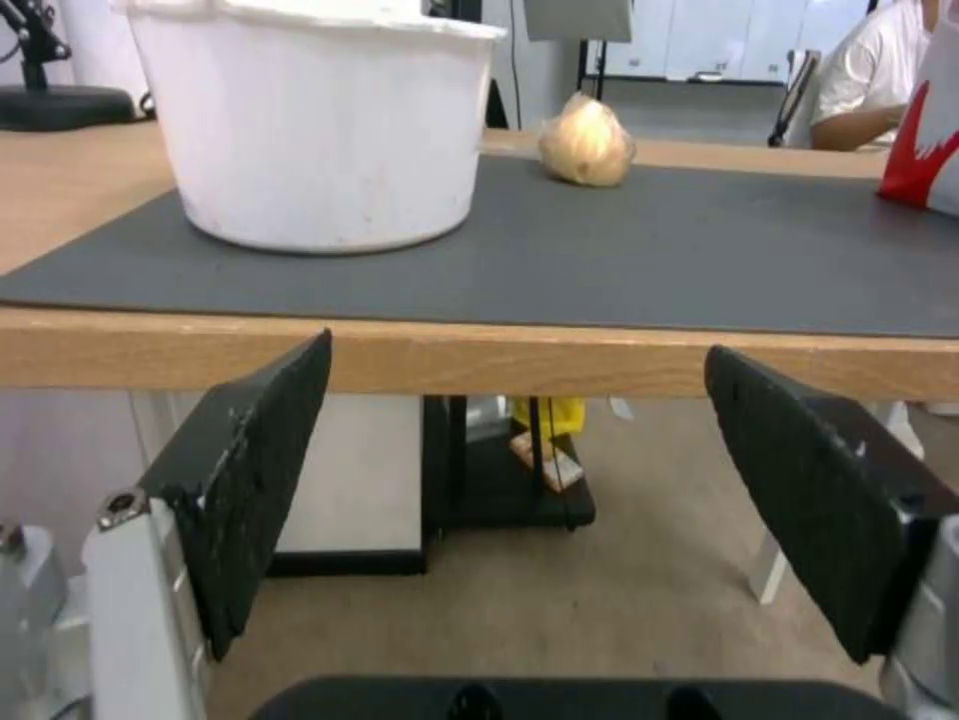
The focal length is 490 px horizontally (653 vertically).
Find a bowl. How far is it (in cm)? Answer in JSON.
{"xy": [310, 121], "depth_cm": 25.3}
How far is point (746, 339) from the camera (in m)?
0.252
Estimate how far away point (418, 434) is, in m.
1.033
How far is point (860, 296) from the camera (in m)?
0.304
